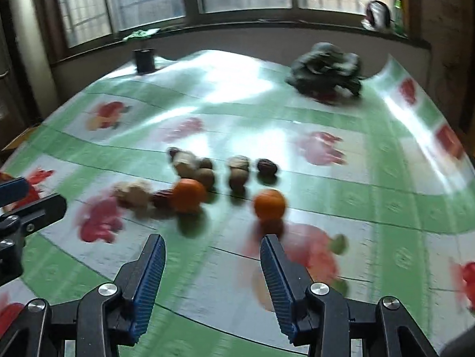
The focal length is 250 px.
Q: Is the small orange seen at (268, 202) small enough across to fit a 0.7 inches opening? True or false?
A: False.
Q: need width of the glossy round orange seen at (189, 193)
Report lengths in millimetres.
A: About 32 millimetres.
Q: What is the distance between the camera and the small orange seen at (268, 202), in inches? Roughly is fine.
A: About 9 inches.
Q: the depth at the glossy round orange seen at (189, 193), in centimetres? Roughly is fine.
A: About 24 centimetres.
